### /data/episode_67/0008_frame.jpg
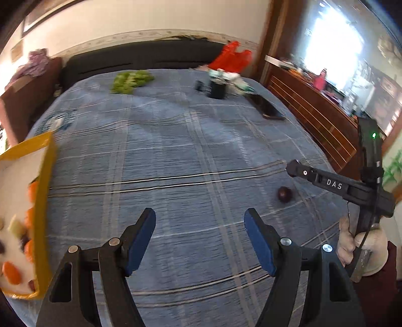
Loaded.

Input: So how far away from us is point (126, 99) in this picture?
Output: 355 millimetres
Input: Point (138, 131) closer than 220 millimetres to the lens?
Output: No
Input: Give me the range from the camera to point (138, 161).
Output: 240 millimetres
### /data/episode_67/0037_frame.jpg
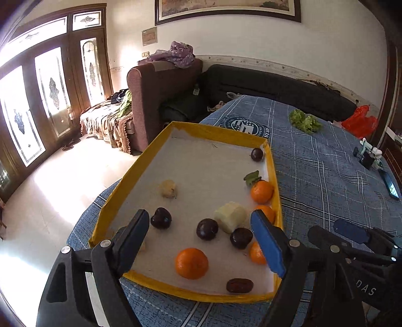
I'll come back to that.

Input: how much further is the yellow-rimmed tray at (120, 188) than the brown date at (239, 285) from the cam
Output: 73 millimetres
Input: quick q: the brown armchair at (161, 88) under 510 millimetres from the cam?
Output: No
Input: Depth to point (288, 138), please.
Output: 390 millimetres
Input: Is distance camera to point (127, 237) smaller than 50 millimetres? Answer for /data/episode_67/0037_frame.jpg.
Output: No
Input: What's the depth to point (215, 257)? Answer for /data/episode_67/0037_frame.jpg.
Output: 170 millimetres
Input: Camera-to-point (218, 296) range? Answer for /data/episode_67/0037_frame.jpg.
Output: 117 millimetres
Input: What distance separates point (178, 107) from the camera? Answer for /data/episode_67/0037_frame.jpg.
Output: 1265 millimetres
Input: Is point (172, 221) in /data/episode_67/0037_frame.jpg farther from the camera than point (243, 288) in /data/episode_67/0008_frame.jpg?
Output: Yes
